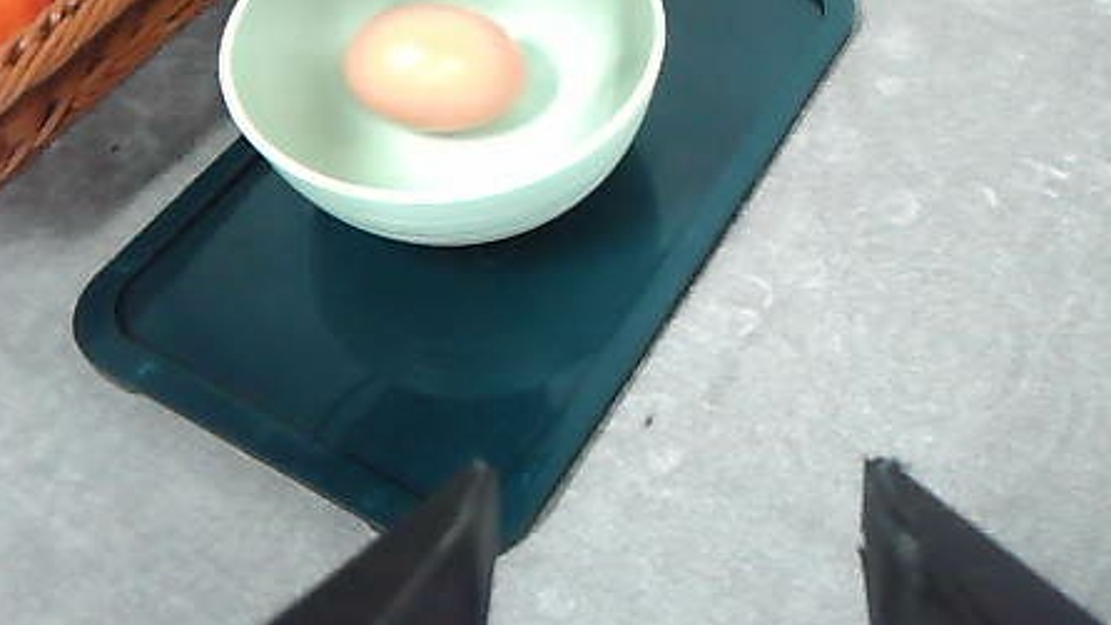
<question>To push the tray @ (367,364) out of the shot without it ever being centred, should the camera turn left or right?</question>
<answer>Right.</answer>
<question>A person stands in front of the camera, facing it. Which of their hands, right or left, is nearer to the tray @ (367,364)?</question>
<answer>Right.</answer>
